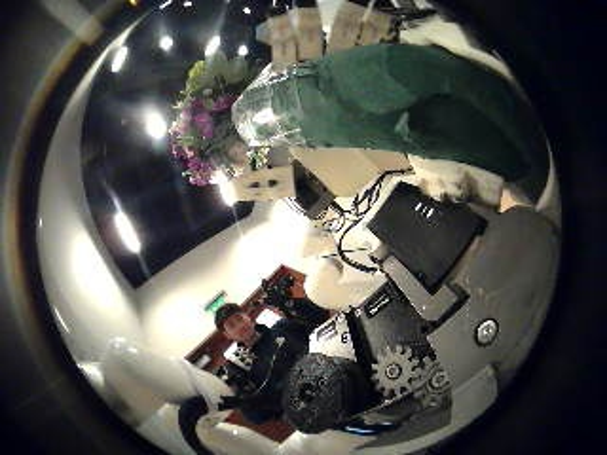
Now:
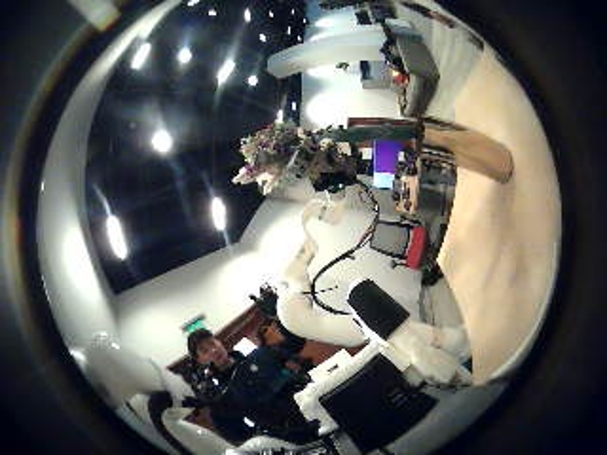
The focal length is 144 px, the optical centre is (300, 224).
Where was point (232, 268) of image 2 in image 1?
[244, 242]
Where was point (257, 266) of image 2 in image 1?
[271, 235]
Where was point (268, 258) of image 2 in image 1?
[281, 228]
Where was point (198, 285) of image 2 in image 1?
[215, 263]
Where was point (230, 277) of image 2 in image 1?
[246, 251]
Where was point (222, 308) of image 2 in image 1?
[242, 282]
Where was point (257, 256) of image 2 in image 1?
[270, 226]
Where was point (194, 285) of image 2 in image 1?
[211, 264]
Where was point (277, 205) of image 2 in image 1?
hidden
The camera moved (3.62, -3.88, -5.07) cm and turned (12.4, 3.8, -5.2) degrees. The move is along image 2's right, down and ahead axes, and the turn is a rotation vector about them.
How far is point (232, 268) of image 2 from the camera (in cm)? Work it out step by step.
Match in image 1: (244, 242)
Lens distortion: small
Without the rotation = (244, 242) rotated by (-12.4, -3.8, 5.2) degrees = (227, 270)
Parallax in x = 227 - 232 = -5 px, too small to triangulate
Depth by eye: about 223.3 cm
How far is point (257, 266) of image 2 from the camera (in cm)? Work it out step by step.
Match in image 1: (271, 235)
Lens distortion: small
Without the rotation = (271, 235) rotated by (-12.4, -3.8, 5.2) degrees = (257, 264)
Parallax in y = 264 - 266 = -2 px, too small to triangulate
Depth by eye: about 235.7 cm
